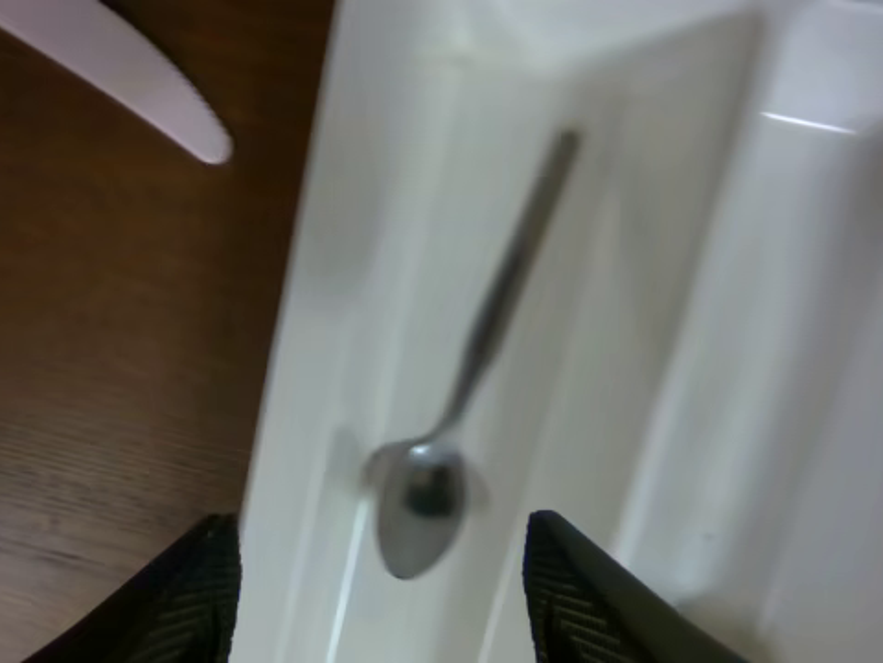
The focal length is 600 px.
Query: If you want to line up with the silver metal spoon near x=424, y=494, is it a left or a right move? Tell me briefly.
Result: My answer: right.
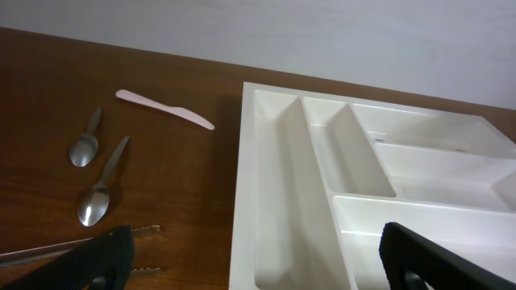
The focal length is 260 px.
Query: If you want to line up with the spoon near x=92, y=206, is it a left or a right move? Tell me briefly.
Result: My answer: left.
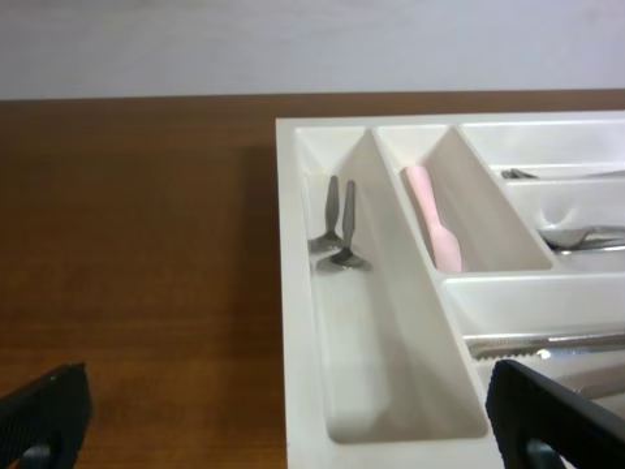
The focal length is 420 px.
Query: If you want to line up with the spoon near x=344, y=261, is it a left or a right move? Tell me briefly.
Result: My answer: right.
